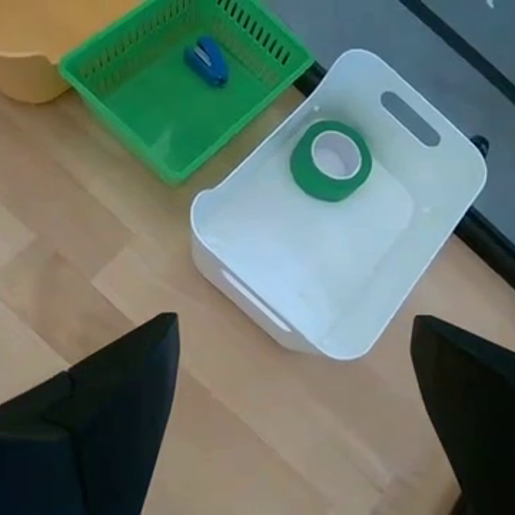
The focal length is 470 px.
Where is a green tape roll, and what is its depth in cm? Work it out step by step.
Position in the image: (331, 156)
Endpoints: (309, 195), (353, 129)
Span in the image = sqrt((353 - 309)^2 + (195 - 129)^2) = 79 px
Actual span ≈ 6.3 cm
Distance = focal length * actual span / span in the image = 470 * 6.3 / 79 = 37.5 cm
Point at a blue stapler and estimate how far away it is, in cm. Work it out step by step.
Position in the image: (206, 62)
Endpoints: (195, 44), (225, 83)
Span in the image = sqrt((225 - 195)^2 + (83 - 44)^2) = 49 px
Actual span ≈ 3.9 cm
Distance = focal length * actual span / span in the image = 470 * 3.9 / 49 = 37.4 cm
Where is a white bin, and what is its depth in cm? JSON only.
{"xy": [318, 263], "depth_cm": 36.8}
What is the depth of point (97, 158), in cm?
34.9
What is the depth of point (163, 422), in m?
0.094
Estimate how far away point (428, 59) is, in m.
1.593
